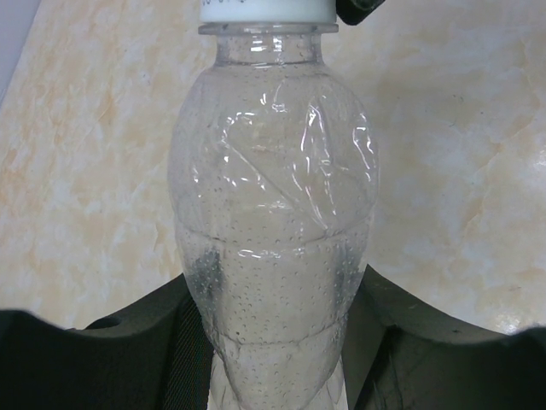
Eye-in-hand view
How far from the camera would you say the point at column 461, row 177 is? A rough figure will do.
23 cm
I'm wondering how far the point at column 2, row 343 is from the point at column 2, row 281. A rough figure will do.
53 cm
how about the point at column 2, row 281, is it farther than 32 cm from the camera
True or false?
true
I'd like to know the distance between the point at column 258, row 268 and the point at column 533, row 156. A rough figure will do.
21 cm
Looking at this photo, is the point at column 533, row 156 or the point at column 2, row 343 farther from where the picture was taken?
the point at column 533, row 156
